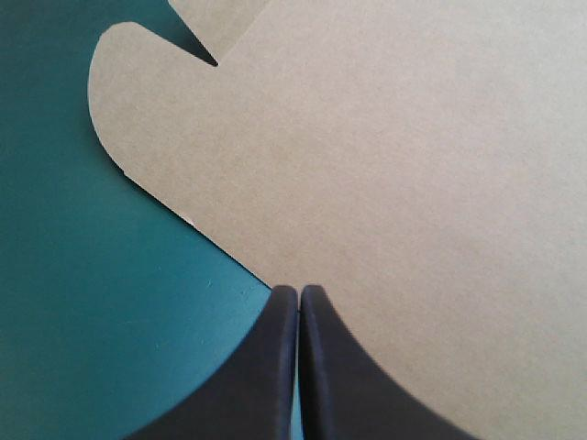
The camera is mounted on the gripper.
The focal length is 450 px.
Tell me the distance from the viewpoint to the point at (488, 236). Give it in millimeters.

288 mm

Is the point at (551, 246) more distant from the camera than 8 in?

yes

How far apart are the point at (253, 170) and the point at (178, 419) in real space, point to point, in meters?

0.256 m

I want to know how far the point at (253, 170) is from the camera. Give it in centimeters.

31.4 cm

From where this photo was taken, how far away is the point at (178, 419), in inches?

2.5 in

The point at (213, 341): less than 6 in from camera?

no

